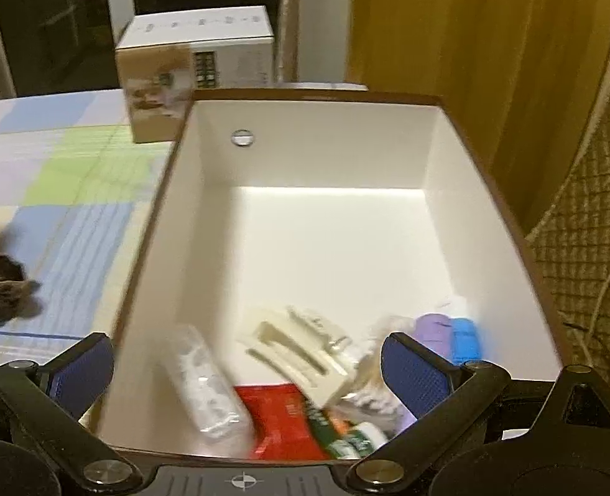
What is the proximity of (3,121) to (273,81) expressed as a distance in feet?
1.44

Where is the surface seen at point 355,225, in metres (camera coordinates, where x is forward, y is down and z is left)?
(0.465, -0.022, -0.051)

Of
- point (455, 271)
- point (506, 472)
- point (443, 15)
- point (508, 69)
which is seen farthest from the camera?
point (508, 69)

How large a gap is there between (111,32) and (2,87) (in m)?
0.52

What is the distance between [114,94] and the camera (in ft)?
2.15

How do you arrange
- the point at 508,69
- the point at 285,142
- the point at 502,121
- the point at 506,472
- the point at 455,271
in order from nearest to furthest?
1. the point at 506,472
2. the point at 455,271
3. the point at 285,142
4. the point at 508,69
5. the point at 502,121

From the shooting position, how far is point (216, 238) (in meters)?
0.44

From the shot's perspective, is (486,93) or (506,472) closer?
(506,472)

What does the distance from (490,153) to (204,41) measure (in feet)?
1.89

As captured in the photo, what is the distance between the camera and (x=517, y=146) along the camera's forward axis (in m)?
0.81

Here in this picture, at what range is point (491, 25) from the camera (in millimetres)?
640

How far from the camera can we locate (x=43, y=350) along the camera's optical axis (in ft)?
1.10

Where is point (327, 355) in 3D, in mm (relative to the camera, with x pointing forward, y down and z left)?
(318, 74, -16)

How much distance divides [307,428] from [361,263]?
18.4 centimetres

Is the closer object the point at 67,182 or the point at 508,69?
the point at 67,182

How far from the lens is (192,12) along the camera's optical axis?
0.55 metres

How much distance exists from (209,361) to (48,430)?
9.13 inches

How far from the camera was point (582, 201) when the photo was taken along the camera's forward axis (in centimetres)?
71.1

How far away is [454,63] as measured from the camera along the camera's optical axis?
0.69 m

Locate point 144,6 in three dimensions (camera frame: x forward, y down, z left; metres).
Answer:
(1.519, -0.916, 0.587)

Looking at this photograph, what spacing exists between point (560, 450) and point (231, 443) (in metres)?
0.23

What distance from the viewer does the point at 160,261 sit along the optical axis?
30.1 centimetres

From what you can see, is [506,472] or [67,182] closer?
[506,472]
